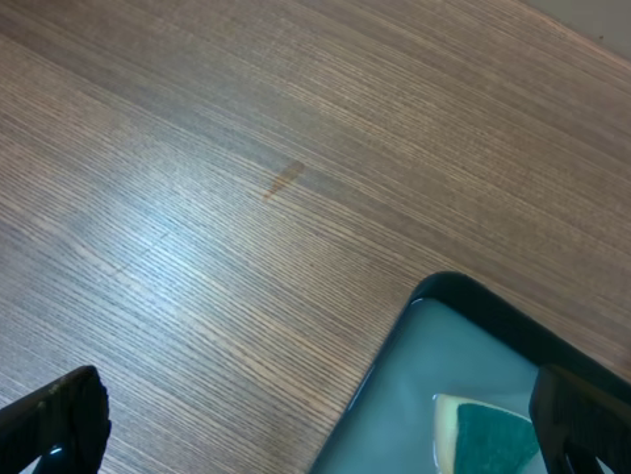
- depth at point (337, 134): 31.0 centimeters
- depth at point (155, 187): 28.4 centimeters
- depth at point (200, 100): 30.8 centimeters
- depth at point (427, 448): 24.8 centimeters
